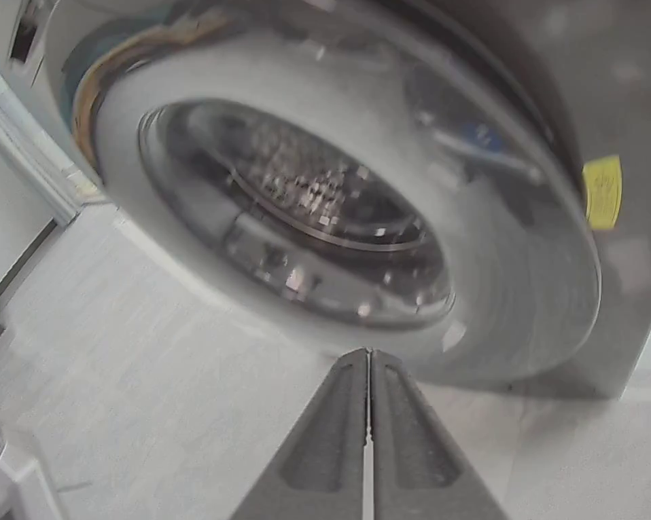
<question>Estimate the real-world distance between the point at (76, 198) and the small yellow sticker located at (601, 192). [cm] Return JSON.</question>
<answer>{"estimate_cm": 372.0}</answer>
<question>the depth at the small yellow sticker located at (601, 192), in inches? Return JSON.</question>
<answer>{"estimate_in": 5.8}</answer>
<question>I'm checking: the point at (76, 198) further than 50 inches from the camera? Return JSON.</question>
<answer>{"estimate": true}</answer>
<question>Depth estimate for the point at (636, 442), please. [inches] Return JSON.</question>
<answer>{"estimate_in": 15.1}</answer>
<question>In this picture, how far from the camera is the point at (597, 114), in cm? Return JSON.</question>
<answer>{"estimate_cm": 11.6}</answer>
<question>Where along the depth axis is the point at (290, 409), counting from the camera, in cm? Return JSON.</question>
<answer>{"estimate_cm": 74.5}</answer>
